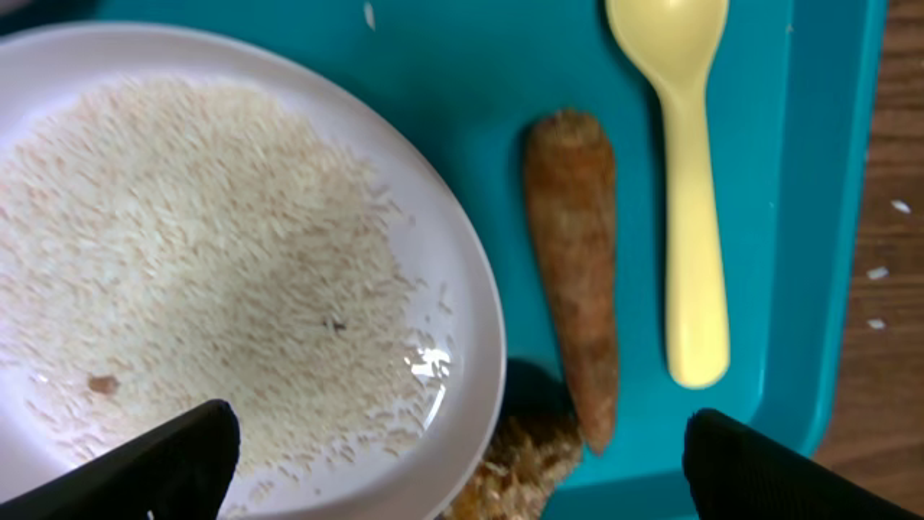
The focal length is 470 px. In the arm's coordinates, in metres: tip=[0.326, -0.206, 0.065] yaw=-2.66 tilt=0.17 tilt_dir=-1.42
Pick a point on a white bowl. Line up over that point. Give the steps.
White bowl: pixel (62, 58)
Where the gripper would land: (450, 312)
Error right in the image ~ -0.101 m
Error up in the image ~ 0.074 m
Image right, in the arm's axes = (cos(yaw), sin(yaw)) = (cos(-2.66), sin(-2.66)) = (-0.886, -0.463)
Image up, in the arm's axes = (-sin(yaw), cos(yaw)) = (0.463, -0.886)
Move = error right * image right + error up * image up = -0.101 * (-0.886, -0.463) + 0.074 * (0.463, -0.886) = (0.124, -0.019) m
New position = tip + move = (0.326, -0.206) + (0.124, -0.019) = (0.450, -0.225) m
Length of the move = sqrt(0.124**2 + (-0.019)**2) = 0.125 m
Lined up to begin with (within 0.02 m)? 0.125 >= 0.02, so no
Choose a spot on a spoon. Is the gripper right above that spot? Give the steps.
Spoon: pixel (669, 31)
Where the gripper would land: (450, 312)
Error right in the image ~ 0.060 m
Error up in the image ~ 0.084 m
Image right, in the arm's axes = (cos(yaw), sin(yaw)) = (cos(-2.66), sin(-2.66)) = (-0.886, -0.463)
Image up, in the arm's axes = (-sin(yaw), cos(yaw)) = (0.463, -0.886)
Move = error right * image right + error up * image up = 0.060 * (-0.886, -0.463) + 0.084 * (0.463, -0.886) = (-0.014, -0.102) m
New position = tip + move = (0.326, -0.206) + (-0.014, -0.102) = (0.312, -0.308) m
Length of the move = sqrt((-0.014)**2 + (-0.102)**2) = 0.103 m
Lined up (within 0.02 m)? 0.103 >= 0.02, so no
